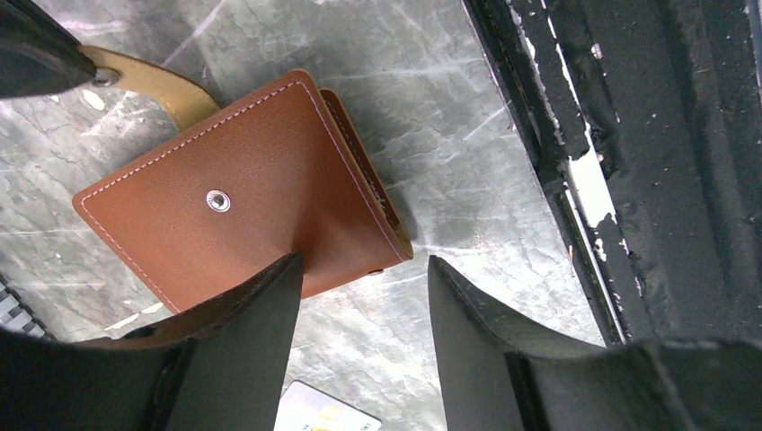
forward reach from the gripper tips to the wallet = 1.3 cm
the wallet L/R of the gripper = left
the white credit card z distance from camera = 21.0 cm
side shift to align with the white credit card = left by 3.1 cm
